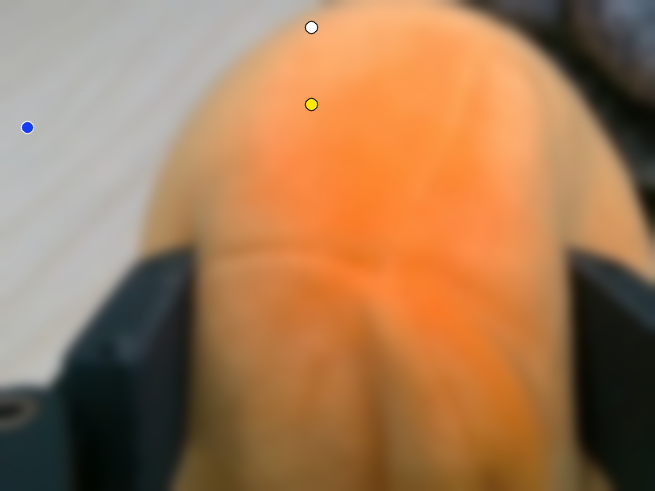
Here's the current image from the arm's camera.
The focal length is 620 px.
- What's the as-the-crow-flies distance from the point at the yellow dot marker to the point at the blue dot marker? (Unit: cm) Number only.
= 26.1
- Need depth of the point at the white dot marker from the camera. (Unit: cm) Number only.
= 9.4
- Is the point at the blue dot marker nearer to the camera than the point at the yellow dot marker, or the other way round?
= point at the yellow dot marker
